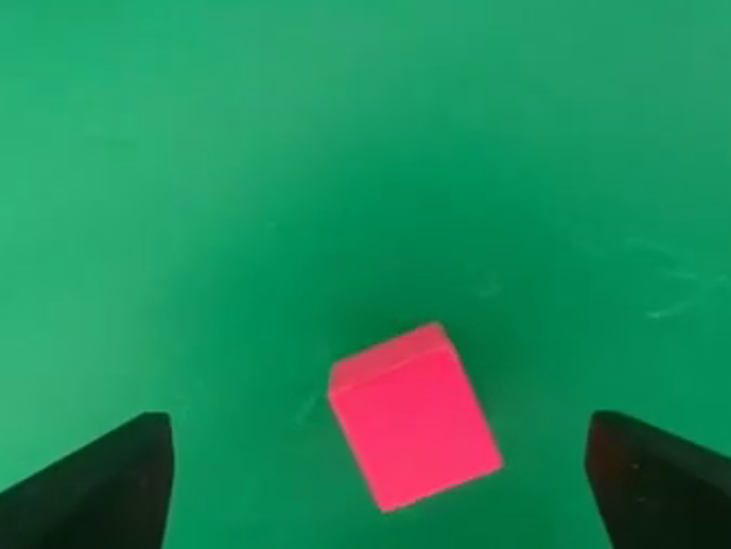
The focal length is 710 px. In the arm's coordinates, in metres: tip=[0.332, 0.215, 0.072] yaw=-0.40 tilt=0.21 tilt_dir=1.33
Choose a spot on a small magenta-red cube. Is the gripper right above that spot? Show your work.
Small magenta-red cube: at (414, 417)
Going straight down, the gripper lands at: (370, 379)
Gap right in the picture ≈ 0.010 m
Gap up in the picture ≈ -0.008 m
Picture right, in the arm's axes = (cos(yaw), sin(yaw)) = (cos(-0.40), sin(-0.40)) = (0.921, -0.389)
Picture up, in the arm's axes = (-sin(yaw), cos(yaw)) = (0.389, 0.921)
Move = gap right × picture right + gap up × picture up = 0.010 × (0.921, -0.389) + (-0.008) × (0.389, 0.921) = (0.006, -0.011) m
Goal = tip + move = (0.332, 0.215) + (0.006, -0.011) = (0.338, 0.204) m
Distance to move = √(0.006² + (-0.011)²) = 0.013 m
Lined up (within 0.02 m)? 0.013 < 0.02, so yes
